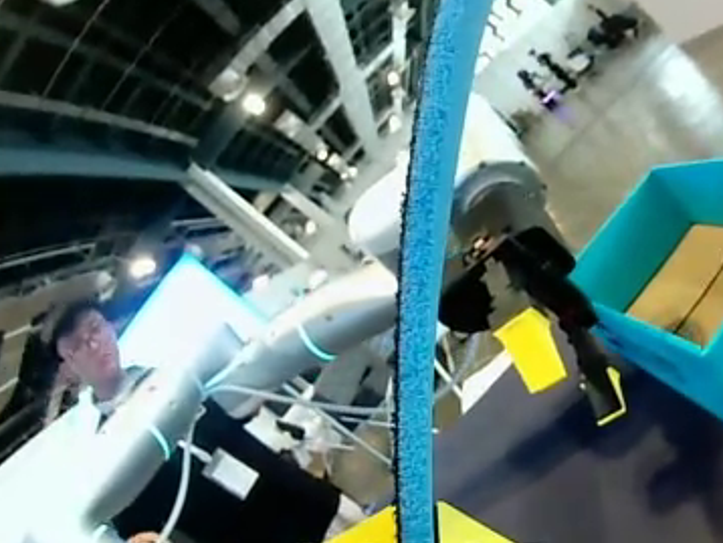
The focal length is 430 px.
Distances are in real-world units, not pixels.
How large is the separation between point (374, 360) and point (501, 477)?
2513mm

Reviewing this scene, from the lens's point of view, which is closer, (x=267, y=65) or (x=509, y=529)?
(x=509, y=529)

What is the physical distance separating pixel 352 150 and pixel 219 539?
25.556 feet

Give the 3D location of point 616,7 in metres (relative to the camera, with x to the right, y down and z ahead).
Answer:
(4.116, -4.971, 5.450)

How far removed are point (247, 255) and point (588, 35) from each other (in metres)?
7.30

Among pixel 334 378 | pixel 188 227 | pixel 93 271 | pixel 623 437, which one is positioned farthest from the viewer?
pixel 188 227

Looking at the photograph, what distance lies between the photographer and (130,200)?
6.17m

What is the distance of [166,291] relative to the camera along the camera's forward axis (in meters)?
1.85

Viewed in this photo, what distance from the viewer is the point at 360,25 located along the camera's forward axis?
275.92 inches

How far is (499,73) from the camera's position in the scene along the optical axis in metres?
7.10

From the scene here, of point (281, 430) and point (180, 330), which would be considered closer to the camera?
point (180, 330)

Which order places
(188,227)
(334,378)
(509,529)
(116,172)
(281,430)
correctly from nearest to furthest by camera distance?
(509,529), (334,378), (281,430), (116,172), (188,227)

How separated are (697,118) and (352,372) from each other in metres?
3.48

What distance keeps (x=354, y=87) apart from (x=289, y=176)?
6.940 ft

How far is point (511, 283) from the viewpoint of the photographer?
0.727 ft

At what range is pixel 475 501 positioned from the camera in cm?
62.1

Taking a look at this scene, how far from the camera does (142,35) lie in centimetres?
421.8

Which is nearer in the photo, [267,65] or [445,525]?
[445,525]

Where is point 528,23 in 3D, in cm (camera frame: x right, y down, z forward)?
(280.6, -478.2, 652.0)

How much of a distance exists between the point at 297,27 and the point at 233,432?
273.30 inches

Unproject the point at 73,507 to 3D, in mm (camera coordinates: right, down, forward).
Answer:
(-357, 250, 361)

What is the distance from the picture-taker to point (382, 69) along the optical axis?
25.763ft

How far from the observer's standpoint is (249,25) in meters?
5.50
